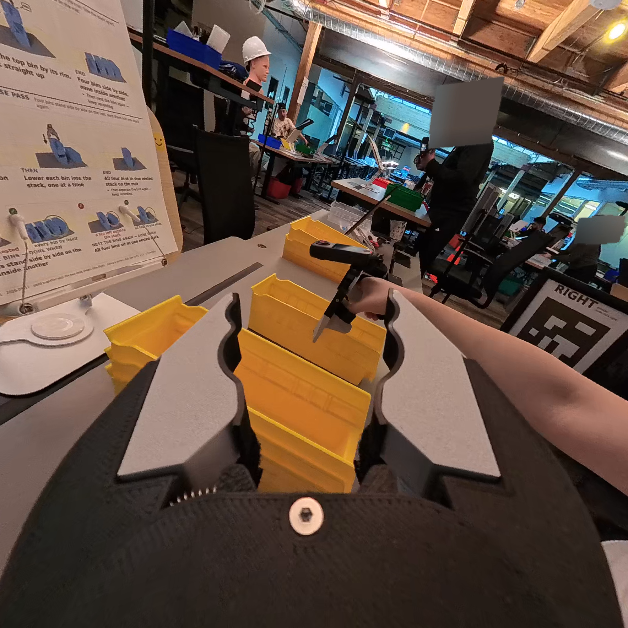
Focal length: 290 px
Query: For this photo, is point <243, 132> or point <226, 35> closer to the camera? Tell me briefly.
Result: Should be point <226, 35>.
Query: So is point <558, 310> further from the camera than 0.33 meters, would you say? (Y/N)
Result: Y
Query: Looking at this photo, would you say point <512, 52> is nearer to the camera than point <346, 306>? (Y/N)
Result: N
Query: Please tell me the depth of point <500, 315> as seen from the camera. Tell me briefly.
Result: Looks like 3.75 meters.
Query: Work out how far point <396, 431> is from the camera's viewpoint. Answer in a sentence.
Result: Its depth is about 0.07 meters.
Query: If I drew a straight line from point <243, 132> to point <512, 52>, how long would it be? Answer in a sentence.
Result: They're about 4.47 meters apart.
